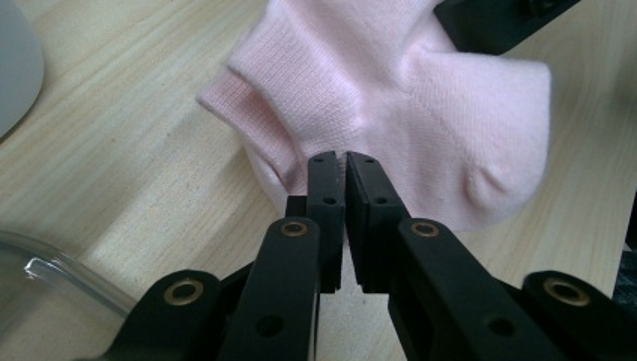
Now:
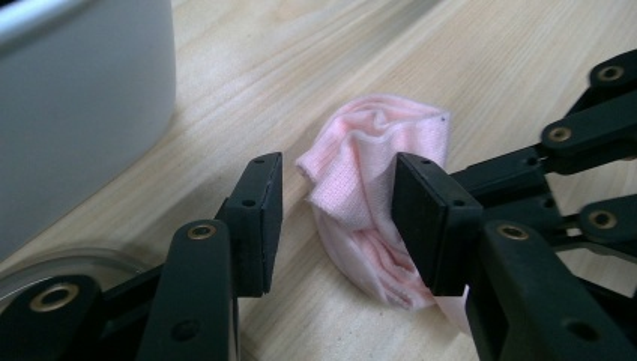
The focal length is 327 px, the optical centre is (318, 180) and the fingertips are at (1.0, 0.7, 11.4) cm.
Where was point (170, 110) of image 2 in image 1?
[41, 74]
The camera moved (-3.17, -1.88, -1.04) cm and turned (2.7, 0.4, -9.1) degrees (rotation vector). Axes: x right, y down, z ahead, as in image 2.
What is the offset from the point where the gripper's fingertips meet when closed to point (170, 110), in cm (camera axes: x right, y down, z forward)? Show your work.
Match in image 1: (41, 74)
Lens distortion: small
With the camera's turn undone = (41, 74) rotated by (-2.7, -0.4, 9.1) degrees = (61, 48)
Parallax in x = 61 - 170 = -109 px
Pixels from centre = 61 - 318 = -257 px
Depth = (focal length * move right - pixels from centre * move ahead) / parallax = (327 * (-3.17) - (-257) * (-1.04)) / (-109) = (-1036.59 - 267.28) / (-109) = -1303.87 / (-109) = 12.0 cm
Right of the camera = (x - centre x) * depth / focal length = (170 - 318) * 12.0 / 327 = -5.4 cm
Down from the camera = (y - centre y) * depth / focal length = (110 - 180) * 12.0 / 327 = -2.6 cm
Offset = (right, down, depth) - fingertips = (-5.4, -2.6, 12.0) - (1.0, 0.7, 11.4) = (-6.4, -3.3, 0.6) cm
Between the fingers? no
